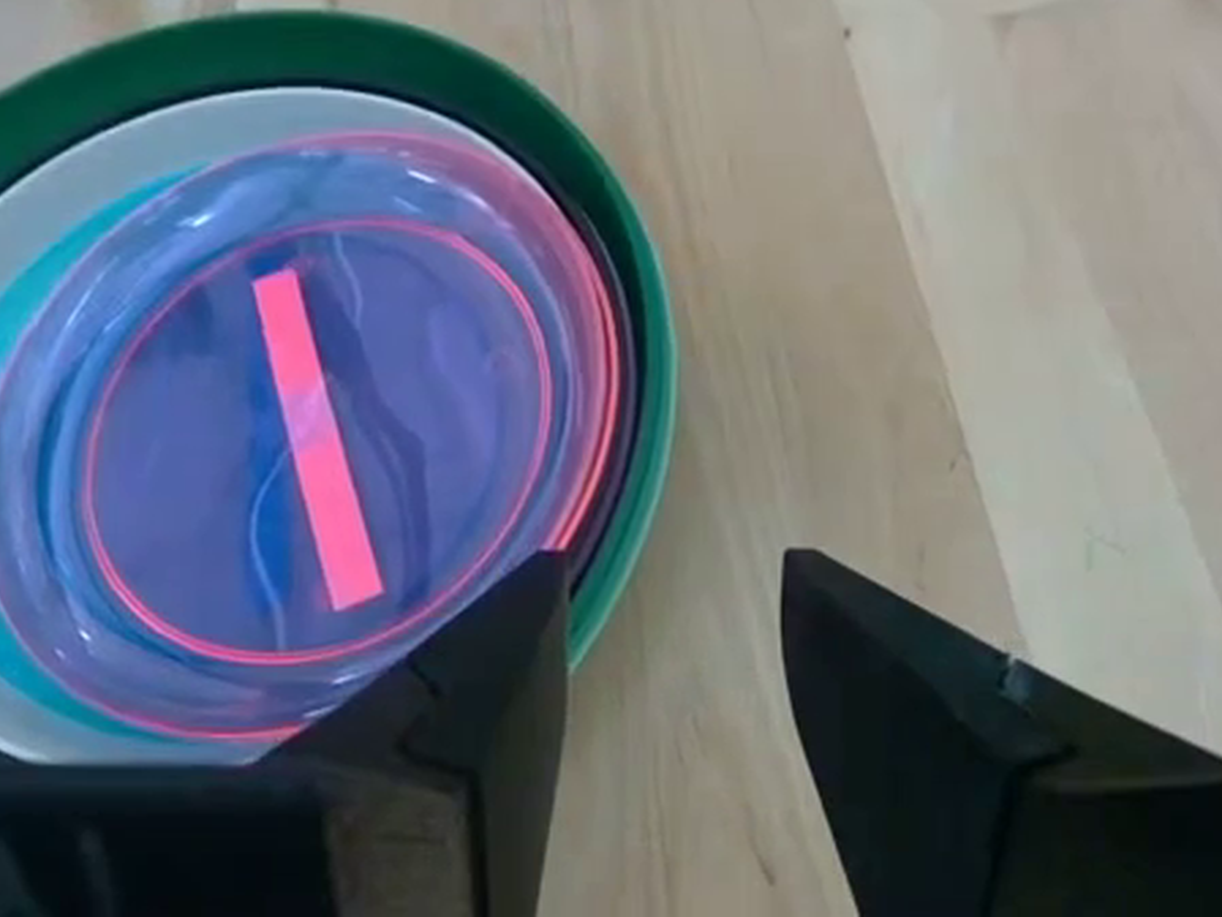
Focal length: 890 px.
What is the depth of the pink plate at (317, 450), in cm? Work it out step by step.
True size ≈ 16.8 cm
Opposite edges: (5, 614), (572, 229)
Size in the image = √((572 - 5)² + (614 - 229)²) = 685 px
Distance from the camera = focal length × true size / size in the image = 890 × 16.8 / 685 = 21.8 cm
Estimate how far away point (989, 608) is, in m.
0.21
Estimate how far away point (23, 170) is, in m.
0.27
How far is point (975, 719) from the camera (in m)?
0.07
